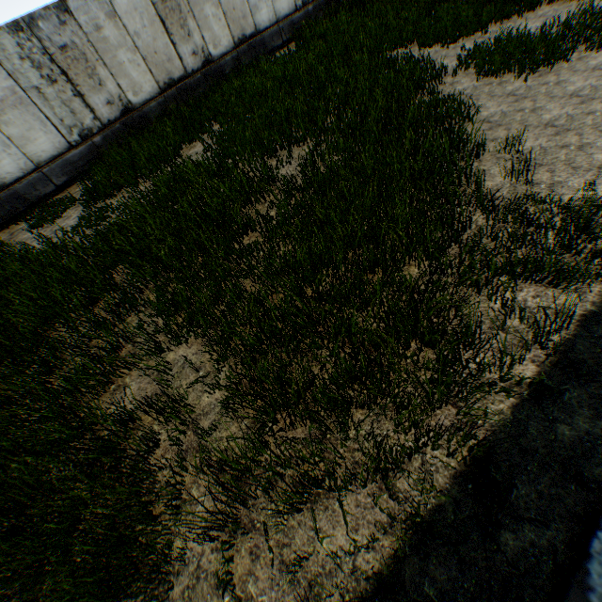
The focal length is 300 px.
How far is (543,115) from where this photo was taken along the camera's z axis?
521 centimetres

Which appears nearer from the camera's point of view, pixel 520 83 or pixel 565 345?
pixel 565 345

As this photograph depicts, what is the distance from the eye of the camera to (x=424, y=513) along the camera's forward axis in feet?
8.15

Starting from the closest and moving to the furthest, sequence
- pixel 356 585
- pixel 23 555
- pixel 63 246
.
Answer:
pixel 356 585 < pixel 23 555 < pixel 63 246

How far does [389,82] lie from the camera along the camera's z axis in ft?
23.5

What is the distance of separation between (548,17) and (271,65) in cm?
805

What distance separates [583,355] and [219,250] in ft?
17.0

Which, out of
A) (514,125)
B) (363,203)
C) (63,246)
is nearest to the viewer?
(363,203)

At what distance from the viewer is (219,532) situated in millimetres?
2824

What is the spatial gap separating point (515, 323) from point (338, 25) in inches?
525

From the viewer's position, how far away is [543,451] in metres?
2.50

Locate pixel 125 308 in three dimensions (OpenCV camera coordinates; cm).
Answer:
(-299, 12, 512)

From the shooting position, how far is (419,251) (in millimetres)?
3775

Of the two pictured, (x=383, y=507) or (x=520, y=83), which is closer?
(x=383, y=507)

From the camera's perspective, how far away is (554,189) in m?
4.14

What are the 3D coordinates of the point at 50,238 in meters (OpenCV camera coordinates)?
(-6.57, -1.64, 7.89)

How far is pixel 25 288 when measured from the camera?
20.0 feet

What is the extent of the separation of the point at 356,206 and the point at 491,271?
2325mm

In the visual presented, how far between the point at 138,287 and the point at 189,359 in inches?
87.5

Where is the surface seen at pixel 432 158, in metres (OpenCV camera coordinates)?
(2.04, -2.22, 4.68)

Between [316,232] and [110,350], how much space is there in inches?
139

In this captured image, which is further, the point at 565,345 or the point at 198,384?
the point at 198,384

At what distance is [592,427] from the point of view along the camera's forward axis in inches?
98.6
